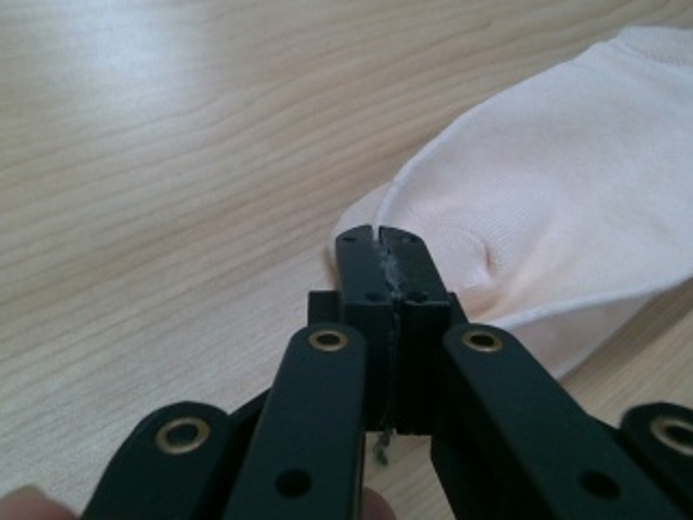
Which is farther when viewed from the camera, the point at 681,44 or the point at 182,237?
the point at 681,44

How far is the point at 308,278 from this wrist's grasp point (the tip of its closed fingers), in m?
0.037

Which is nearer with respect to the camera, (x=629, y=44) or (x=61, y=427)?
(x=61, y=427)

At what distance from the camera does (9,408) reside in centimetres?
11.1

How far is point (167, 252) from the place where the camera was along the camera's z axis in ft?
0.464

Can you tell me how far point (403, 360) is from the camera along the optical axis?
0.084 metres

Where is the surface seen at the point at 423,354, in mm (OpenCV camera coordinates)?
(13, 17, 84)

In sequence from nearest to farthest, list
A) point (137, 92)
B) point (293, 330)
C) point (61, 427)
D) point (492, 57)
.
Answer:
point (61, 427) < point (293, 330) < point (137, 92) < point (492, 57)

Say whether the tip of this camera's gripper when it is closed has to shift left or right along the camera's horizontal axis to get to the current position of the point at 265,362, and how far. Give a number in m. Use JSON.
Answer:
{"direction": "left", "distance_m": 0.028}

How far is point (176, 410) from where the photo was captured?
0.203ft

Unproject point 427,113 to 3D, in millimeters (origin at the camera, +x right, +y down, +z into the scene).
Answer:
(34, -62, 200)

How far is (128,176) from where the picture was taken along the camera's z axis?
154 millimetres

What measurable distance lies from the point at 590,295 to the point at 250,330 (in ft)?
0.320

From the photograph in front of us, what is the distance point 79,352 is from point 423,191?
11.0 cm

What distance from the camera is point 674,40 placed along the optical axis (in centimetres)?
18.1

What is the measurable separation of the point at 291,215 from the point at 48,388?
0.085 m

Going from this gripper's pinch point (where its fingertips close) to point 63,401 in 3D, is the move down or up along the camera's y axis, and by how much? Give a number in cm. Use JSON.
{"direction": "down", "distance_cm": 2.8}

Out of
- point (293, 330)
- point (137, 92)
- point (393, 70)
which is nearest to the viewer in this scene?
point (293, 330)

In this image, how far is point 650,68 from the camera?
0.603 feet

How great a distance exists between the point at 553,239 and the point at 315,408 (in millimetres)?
121

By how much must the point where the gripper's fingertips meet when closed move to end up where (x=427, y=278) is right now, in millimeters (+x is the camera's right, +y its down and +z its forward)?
(10, -4, -23)

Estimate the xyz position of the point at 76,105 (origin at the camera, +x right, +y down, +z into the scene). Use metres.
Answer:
(-0.097, -0.056, 0.165)

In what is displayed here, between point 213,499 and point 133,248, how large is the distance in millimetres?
105

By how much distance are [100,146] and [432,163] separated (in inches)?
4.43

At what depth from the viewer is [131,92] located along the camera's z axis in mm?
174

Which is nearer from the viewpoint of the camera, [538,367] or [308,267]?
[538,367]

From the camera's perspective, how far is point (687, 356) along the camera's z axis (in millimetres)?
160
